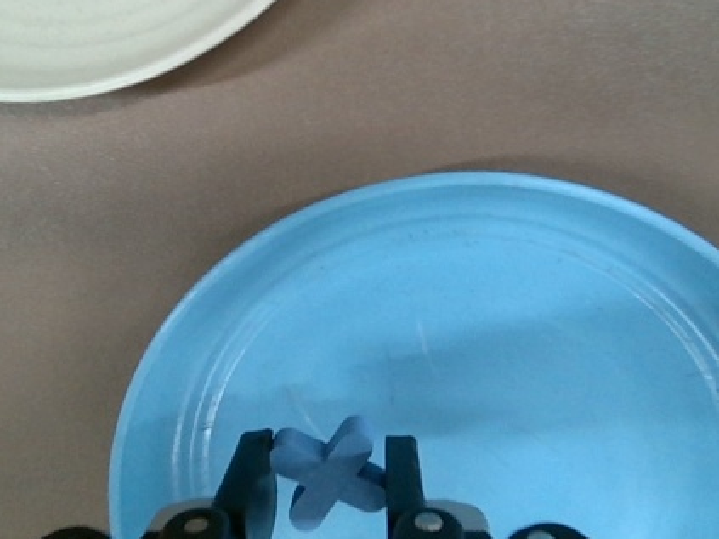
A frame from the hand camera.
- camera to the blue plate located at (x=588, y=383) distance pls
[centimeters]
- 19.1 centimeters
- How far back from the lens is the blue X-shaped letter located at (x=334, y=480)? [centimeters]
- 14.8 centimeters
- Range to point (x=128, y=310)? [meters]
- 0.202 meters
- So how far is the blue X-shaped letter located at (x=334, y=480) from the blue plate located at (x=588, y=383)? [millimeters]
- 85 millimeters
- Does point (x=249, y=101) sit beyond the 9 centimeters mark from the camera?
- yes
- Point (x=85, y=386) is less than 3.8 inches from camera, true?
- no
